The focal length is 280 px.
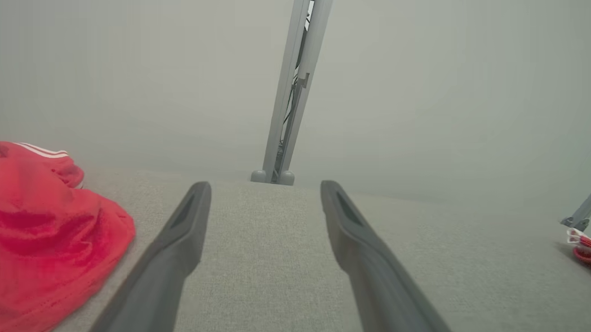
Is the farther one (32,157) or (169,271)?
(32,157)

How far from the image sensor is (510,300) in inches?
12.41

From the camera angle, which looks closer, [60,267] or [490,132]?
[60,267]

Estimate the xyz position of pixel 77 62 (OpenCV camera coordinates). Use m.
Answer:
(-0.465, -0.222, 0.545)

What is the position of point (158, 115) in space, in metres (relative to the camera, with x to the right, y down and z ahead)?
(-0.320, -0.118, 0.623)

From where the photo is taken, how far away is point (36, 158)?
285 millimetres

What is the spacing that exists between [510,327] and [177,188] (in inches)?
16.18

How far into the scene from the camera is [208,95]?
0.62 m

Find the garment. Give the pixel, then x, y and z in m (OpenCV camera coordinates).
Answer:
[11, 247], at (-0.226, 0.065, 0.193)

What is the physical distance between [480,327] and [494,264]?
0.13 meters

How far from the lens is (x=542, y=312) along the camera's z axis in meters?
0.31

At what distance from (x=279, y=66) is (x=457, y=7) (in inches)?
15.77

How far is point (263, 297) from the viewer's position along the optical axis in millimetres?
243

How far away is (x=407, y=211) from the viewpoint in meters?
0.46

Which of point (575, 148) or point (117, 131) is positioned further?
point (575, 148)

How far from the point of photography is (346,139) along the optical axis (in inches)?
28.87

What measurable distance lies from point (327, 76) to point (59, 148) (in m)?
0.68

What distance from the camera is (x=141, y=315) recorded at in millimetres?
57
